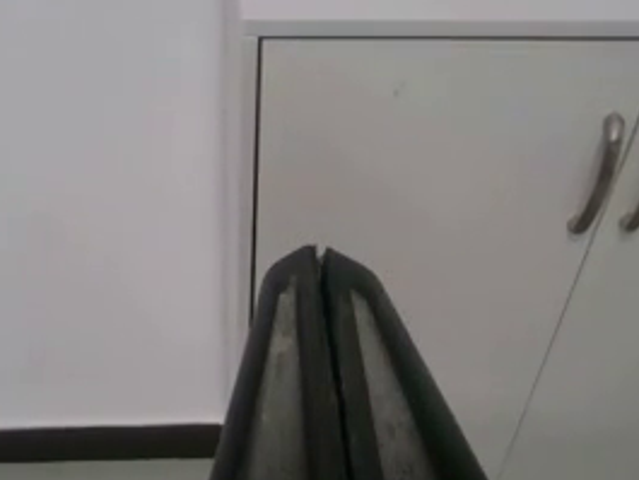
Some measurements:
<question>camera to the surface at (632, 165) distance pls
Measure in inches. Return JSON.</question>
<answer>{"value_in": 24.5}</answer>
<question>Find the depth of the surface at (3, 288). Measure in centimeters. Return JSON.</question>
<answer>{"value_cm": 99.9}</answer>
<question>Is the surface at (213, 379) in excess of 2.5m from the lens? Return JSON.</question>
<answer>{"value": false}</answer>
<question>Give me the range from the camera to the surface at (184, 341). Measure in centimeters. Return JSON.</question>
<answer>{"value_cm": 110.0}</answer>
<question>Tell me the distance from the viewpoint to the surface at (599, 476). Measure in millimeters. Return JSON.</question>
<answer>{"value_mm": 888}</answer>
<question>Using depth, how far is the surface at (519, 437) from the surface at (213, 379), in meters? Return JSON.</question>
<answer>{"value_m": 0.496}</answer>
